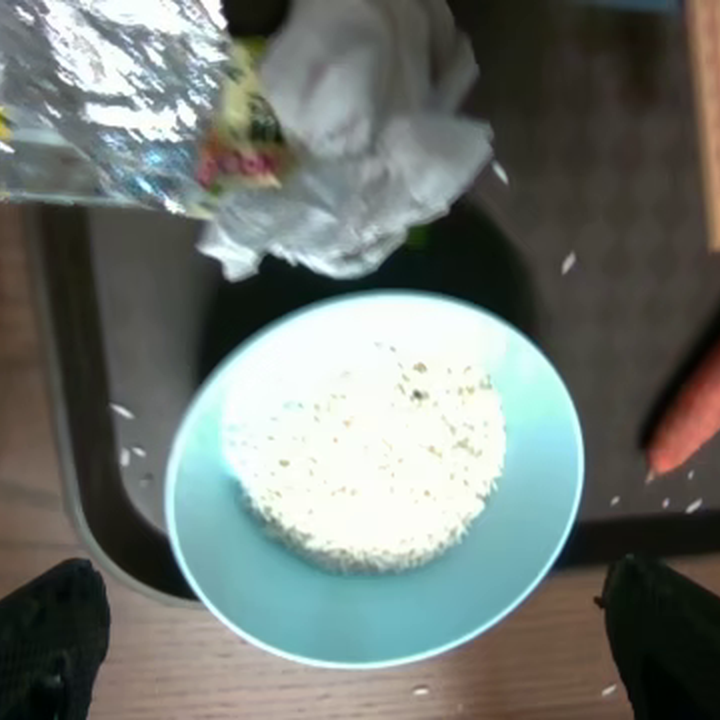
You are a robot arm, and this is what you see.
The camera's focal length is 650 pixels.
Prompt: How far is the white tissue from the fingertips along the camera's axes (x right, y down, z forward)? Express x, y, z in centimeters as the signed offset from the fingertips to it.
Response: 0.2, -9.3, 7.1

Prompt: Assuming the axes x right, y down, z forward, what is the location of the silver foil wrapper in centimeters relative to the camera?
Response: -6.6, -6.8, 16.8

